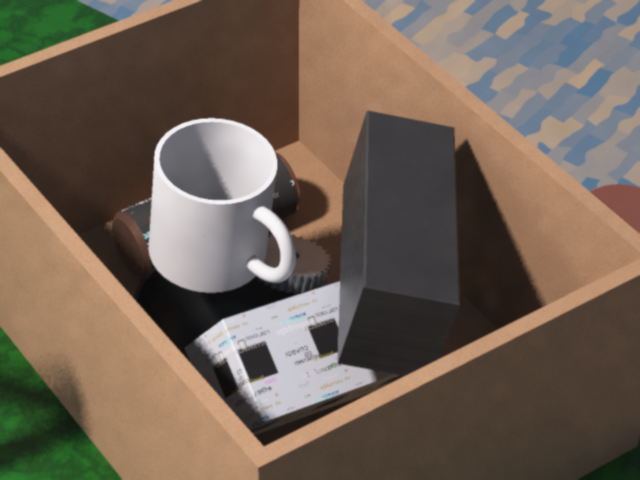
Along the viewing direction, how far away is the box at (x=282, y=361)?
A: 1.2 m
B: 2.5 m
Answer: A
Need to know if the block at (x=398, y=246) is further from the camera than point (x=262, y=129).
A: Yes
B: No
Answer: B
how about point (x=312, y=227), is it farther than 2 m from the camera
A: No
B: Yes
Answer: A
